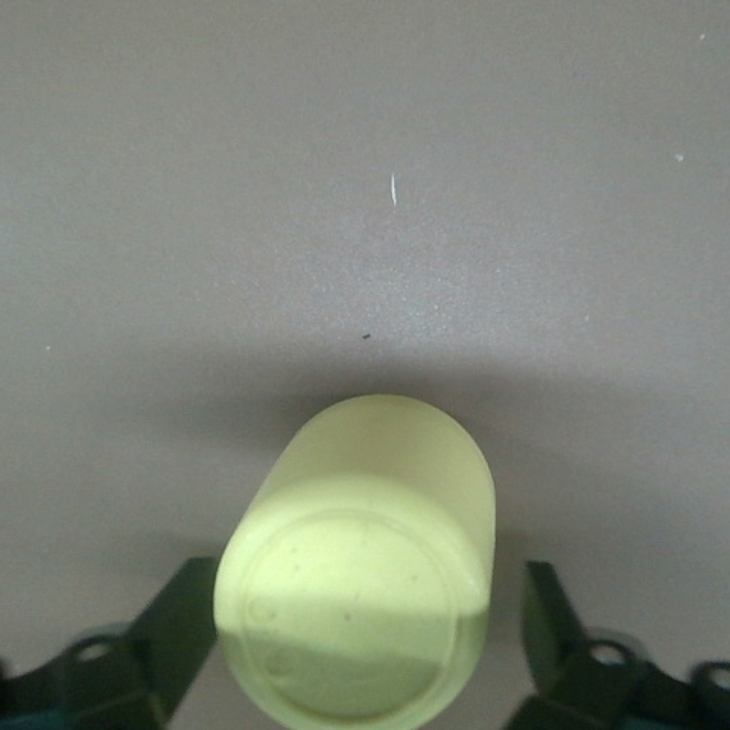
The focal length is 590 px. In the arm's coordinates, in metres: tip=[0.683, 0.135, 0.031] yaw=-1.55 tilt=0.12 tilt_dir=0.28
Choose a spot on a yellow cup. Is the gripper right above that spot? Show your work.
Yellow cup: pixel (355, 581)
Going straight down, the gripper lands at: (375, 581)
Offset right in the image ≈ 0.000 m
Offset up in the image ≈ 0.018 m
Image right, in the arm's axes = (cos(yaw), sin(yaw)) = (cos(-1.55), sin(-1.55)) = (0.021, -1.000)
Image up, in the arm's axes = (-sin(yaw), cos(yaw)) = (1.000, 0.021)
Move = offset right * image right + offset up * image up = 0.000 * (0.021, -1.000) + 0.018 * (1.000, 0.021) = (0.018, 0.000) m
Goal = tip + move = (0.683, 0.135) + (0.018, 0.000) = (0.701, 0.135) m
Length of the move = sqrt(0.018^2 + 0.000^2) = 0.018 m
Lined up (within 0.02 m)? 0.018 < 0.02, so yes
